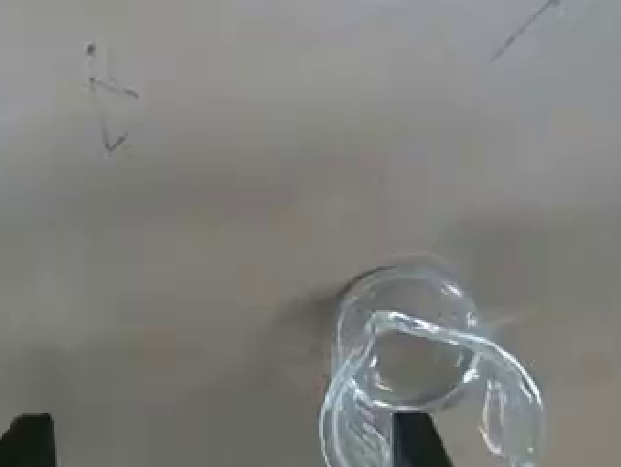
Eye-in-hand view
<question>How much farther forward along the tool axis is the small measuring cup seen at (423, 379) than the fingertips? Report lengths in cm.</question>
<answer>7.0cm</answer>
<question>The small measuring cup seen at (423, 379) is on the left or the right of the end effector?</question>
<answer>Right</answer>
